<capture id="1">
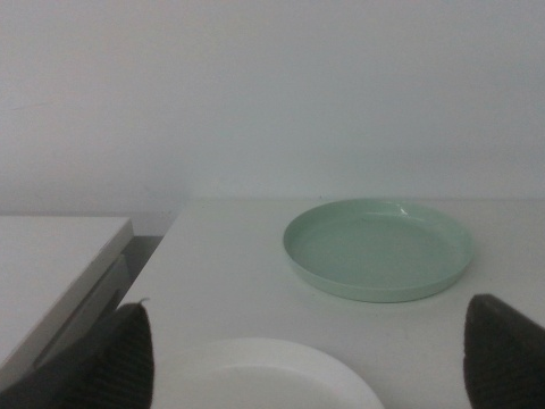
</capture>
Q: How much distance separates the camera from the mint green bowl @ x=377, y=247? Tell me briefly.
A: 547 mm or so.
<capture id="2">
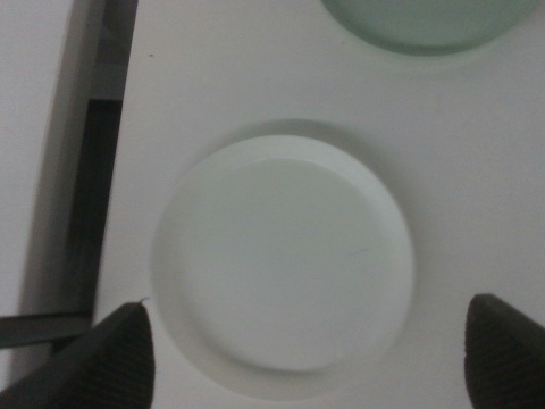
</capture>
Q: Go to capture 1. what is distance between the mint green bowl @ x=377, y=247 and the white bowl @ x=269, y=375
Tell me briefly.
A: roughly 219 mm
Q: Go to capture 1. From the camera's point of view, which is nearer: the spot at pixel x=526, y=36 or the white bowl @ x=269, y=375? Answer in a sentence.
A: I'd say the white bowl @ x=269, y=375.
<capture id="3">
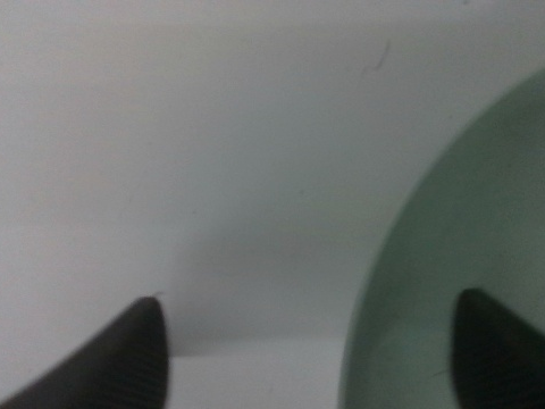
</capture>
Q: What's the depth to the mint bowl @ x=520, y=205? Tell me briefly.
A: 142 mm.
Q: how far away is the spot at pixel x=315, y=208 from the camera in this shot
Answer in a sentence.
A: The camera is 148 mm from the spot at pixel x=315, y=208.
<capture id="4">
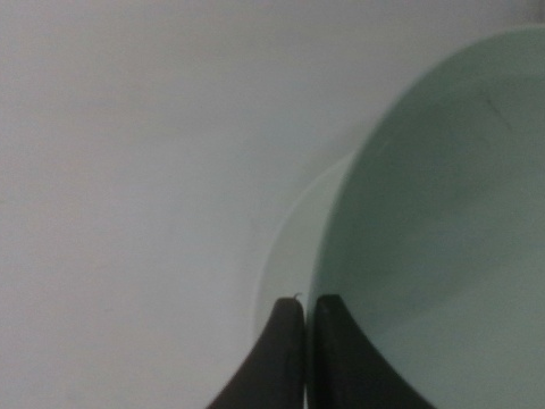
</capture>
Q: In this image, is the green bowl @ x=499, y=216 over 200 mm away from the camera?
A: no
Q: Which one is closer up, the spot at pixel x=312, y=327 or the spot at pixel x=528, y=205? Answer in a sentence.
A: That would be the spot at pixel x=312, y=327.
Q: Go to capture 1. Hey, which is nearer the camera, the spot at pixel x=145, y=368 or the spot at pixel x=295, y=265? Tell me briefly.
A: Going with the spot at pixel x=145, y=368.
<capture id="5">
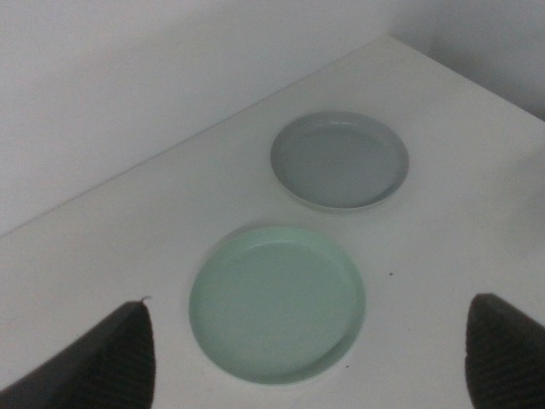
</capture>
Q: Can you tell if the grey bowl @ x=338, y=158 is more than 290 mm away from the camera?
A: yes
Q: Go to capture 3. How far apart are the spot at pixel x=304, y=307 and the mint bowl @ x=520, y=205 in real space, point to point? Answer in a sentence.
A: It comes to 67 mm.
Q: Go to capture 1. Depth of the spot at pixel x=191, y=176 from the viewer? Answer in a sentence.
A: It's roughly 675 mm from the lens.
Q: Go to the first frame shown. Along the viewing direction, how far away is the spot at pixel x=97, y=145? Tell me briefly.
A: 671 mm.
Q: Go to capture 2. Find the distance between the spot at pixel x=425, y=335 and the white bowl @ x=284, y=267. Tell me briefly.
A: Around 109 mm.
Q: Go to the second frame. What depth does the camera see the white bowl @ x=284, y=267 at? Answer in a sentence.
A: The camera is 373 mm from the white bowl @ x=284, y=267.
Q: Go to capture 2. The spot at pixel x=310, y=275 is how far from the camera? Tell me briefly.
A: Roughly 369 mm from the viewpoint.
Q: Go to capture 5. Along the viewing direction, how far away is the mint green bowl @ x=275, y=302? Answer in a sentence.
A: That's 572 mm.
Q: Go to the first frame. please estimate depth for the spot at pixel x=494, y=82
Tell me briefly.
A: Looks like 581 mm.
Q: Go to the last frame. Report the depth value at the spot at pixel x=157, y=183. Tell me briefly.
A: 711 mm from the camera.
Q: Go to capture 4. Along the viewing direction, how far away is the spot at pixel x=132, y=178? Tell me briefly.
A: Around 240 mm.
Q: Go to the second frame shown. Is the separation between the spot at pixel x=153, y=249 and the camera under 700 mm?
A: yes
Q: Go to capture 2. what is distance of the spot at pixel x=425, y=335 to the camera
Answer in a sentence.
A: I'd estimate 352 mm.
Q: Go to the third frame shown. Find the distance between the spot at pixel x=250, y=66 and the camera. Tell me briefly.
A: 155 mm, roughly.
